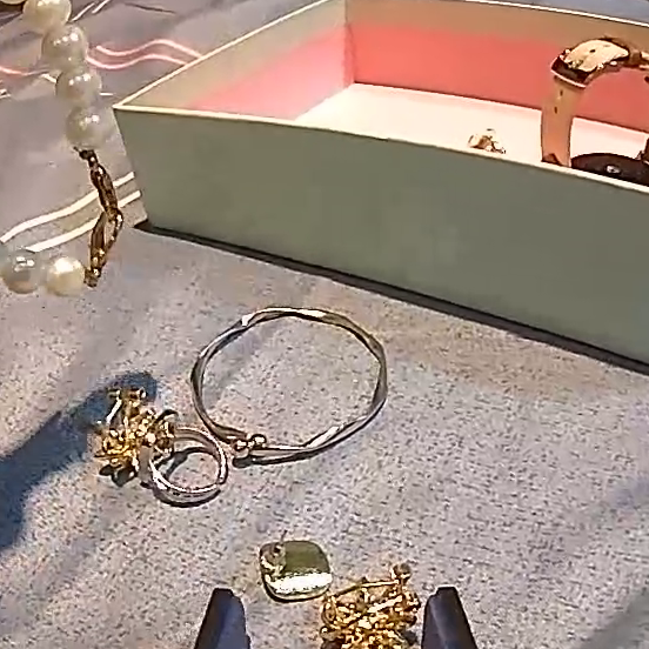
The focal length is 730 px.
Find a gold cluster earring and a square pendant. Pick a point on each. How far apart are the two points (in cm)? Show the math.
Gold cluster earring: pixel (365, 622), depth ~ 13.0 cm
Square pendant: pixel (294, 571), depth ~ 14.0 cm
Offset across the image ~ 1.5 cm
Depth offset = 14.0 - 13.0 = 1.0 cm
Total distance = sqrt(offset across the image**2 + depth offset**2) = sqrt(1.5**2 + 1.0**2) = 1.8 cm
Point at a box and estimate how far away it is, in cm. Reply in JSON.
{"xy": [427, 228], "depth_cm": 18.4}
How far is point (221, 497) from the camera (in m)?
0.158
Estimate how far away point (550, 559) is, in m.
0.134
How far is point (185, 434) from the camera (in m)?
0.170
